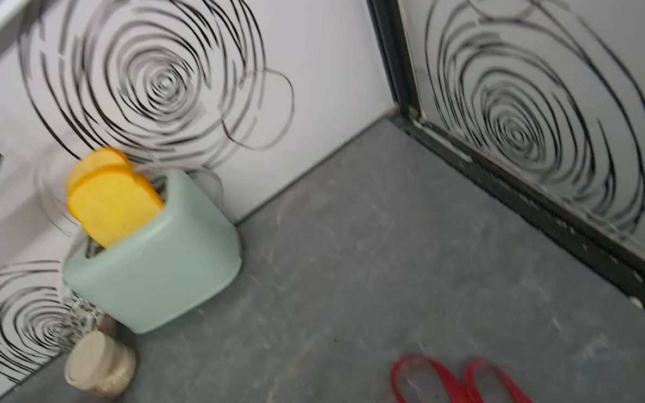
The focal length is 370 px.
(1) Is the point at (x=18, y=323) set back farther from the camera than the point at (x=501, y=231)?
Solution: yes
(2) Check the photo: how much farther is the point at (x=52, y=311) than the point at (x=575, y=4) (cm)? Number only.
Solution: 26.0
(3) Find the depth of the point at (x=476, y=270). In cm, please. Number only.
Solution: 42.5
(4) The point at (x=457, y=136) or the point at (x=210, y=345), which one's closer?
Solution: point at (x=210, y=345)
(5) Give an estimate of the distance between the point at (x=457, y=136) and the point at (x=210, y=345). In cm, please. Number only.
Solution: 47.8
